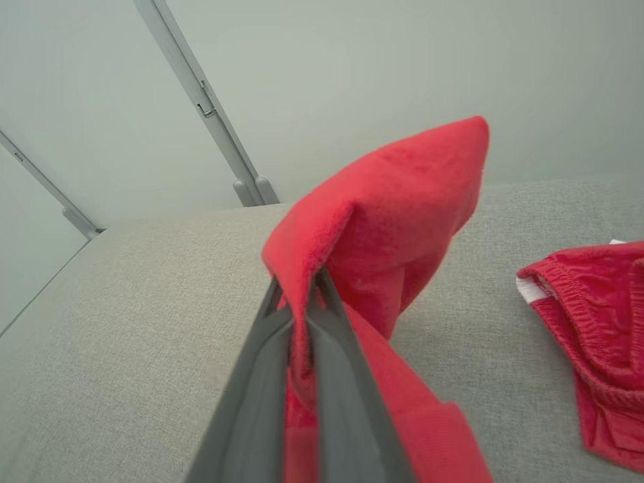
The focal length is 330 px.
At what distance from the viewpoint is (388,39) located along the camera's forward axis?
1.647ft

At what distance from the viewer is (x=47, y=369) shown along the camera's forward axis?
1.233 feet

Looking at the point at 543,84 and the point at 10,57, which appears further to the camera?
the point at 10,57

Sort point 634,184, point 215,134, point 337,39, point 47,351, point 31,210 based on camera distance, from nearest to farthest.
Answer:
point 634,184
point 47,351
point 337,39
point 215,134
point 31,210

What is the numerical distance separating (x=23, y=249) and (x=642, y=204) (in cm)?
150.4

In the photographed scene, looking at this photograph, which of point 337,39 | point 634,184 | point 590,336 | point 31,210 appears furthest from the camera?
point 31,210

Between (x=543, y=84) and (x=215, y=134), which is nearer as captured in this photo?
(x=543, y=84)

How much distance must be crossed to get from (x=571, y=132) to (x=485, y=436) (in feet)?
1.632

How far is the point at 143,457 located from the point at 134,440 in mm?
20

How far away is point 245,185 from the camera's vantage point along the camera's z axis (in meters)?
0.819

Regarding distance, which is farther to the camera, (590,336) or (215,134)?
(215,134)

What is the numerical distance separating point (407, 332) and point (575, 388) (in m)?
0.101

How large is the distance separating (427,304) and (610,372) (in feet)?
0.361

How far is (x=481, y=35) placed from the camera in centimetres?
46.3

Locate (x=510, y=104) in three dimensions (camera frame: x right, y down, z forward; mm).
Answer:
(281, -204, 514)

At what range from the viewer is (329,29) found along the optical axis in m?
0.516

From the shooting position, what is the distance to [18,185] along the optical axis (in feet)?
3.360

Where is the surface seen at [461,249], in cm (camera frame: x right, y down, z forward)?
(11.8, 0.7, 29.3)

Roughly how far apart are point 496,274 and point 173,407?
11.31 inches

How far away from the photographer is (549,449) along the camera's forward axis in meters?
0.188

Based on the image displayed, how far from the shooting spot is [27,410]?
346 millimetres

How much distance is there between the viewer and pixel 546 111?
0.504 m

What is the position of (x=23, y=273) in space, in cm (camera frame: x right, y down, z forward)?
(-104.5, 11.3, 104.1)
